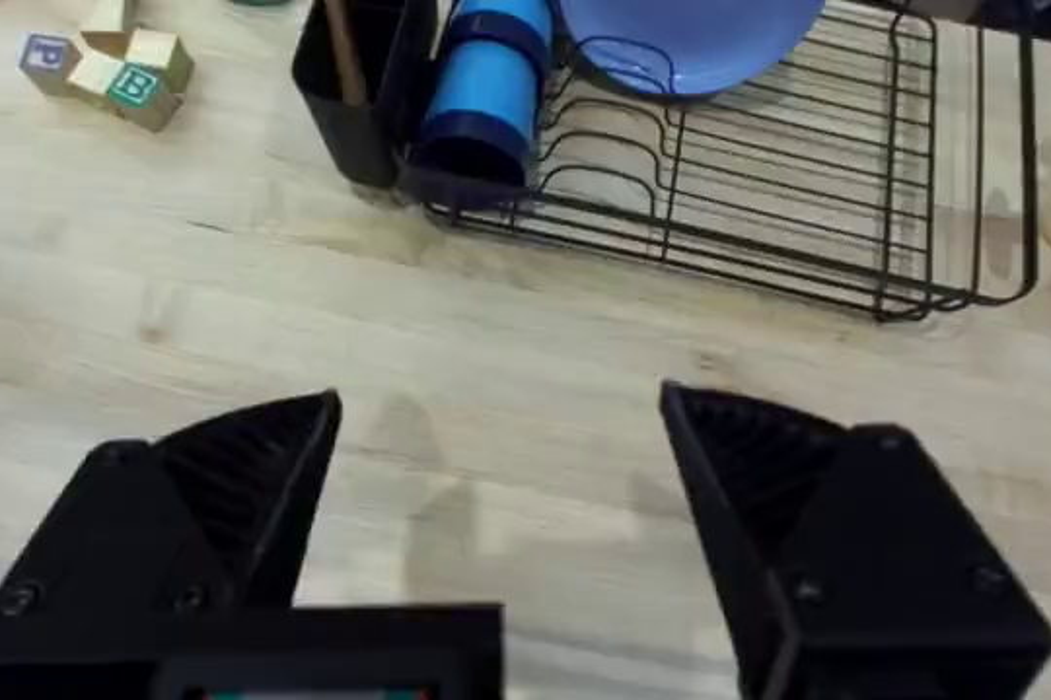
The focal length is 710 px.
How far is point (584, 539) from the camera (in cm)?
45.3
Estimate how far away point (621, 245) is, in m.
0.515
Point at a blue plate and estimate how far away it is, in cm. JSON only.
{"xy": [674, 47], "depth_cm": 51.9}
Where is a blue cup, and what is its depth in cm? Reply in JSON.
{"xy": [475, 137], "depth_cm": 42.7}
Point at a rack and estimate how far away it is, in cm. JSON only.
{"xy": [761, 185], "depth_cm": 53.7}
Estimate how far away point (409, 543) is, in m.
0.446
